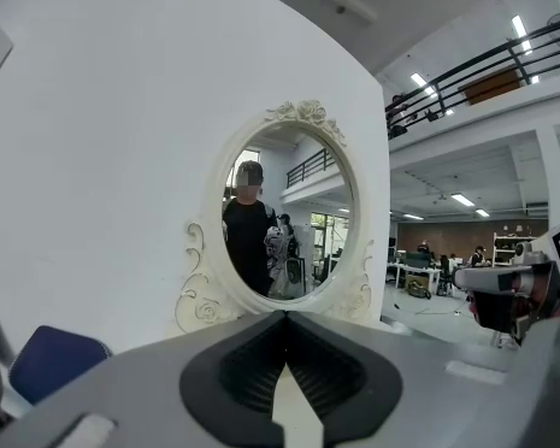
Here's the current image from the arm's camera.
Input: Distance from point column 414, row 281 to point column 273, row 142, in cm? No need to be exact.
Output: About 557 cm
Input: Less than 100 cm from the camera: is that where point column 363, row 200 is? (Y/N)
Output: Y
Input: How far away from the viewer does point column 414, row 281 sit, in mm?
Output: About 4209 mm
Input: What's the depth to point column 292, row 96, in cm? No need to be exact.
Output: About 52 cm
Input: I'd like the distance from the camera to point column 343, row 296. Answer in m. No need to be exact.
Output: About 0.57 m
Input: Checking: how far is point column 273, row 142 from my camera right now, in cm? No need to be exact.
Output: About 51 cm
